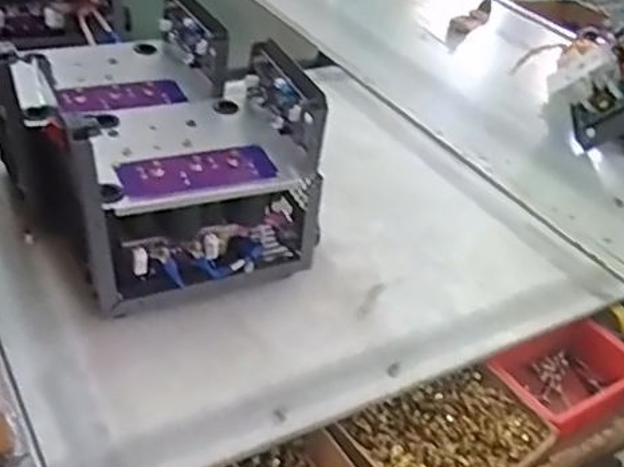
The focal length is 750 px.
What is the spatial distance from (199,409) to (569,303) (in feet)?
1.29

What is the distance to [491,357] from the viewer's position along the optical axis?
705 millimetres

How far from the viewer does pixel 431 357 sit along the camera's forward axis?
0.68 m

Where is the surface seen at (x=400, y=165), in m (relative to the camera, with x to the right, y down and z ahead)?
(0.110, -0.084, 0.926)

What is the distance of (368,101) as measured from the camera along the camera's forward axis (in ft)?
3.53

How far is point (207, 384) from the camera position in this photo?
619mm

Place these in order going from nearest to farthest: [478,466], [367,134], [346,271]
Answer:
[478,466], [346,271], [367,134]

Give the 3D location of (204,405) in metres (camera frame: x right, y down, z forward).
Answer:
(-0.087, 0.139, 0.604)

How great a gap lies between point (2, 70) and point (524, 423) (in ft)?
1.87

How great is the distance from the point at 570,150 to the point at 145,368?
27.55 inches

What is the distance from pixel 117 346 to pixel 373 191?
362 millimetres

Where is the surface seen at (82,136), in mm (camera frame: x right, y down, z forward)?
(-177, -75, 579)

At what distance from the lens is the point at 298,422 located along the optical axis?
1.992 feet

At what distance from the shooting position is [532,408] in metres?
0.67

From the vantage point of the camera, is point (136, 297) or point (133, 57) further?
point (133, 57)

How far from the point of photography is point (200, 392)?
61.4cm

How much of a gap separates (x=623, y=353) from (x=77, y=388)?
51.2cm

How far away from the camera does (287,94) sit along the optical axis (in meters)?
0.67

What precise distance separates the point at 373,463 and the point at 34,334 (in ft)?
1.03

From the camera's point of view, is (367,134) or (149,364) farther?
(367,134)

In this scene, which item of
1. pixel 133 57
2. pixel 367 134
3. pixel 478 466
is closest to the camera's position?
pixel 478 466

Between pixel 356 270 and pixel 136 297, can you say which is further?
pixel 356 270

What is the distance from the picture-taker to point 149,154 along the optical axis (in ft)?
2.22
